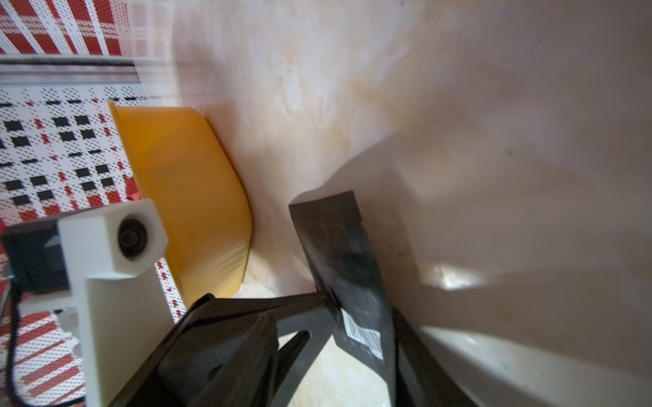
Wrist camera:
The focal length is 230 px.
How do I reposition the tool tip sideways and up or down so it's aimed at the yellow storage box at (187, 197)? Use centimetres. Count right and up as positive.
[-9.9, 1.8]

What distance along the pointing axis separates the jaws from the yellow storage box at (187, 197)? Use centimetres.
8.1

The black tea bag at (331, 239) is the target. How far do I shift sideways and vertically to align? Use centimetres. Positive means right and up.
[0.2, 2.4]

What distance along the pointing axis separates the jaws from the black tea bag at (331, 239)? Use centimetres.
2.7

